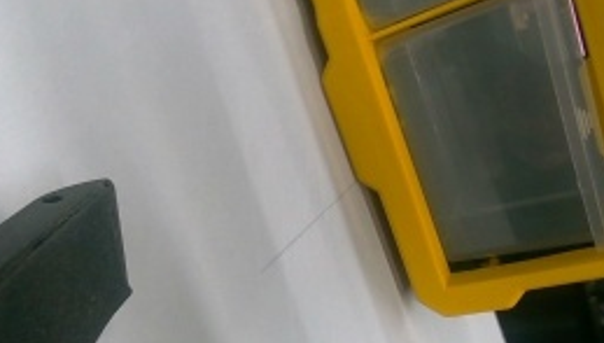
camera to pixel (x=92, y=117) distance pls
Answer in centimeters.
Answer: Pixel (x=92, y=117) sits about 11.7 cm away.
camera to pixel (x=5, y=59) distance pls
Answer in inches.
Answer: I'd say 4.1 in.
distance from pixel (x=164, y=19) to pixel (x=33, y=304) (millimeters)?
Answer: That's roughly 106 mm.
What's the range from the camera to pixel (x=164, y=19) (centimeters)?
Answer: Somewhere near 14.9 cm.
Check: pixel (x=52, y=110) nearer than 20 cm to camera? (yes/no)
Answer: yes
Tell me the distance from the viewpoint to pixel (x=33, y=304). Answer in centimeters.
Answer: Close to 6.2 cm.
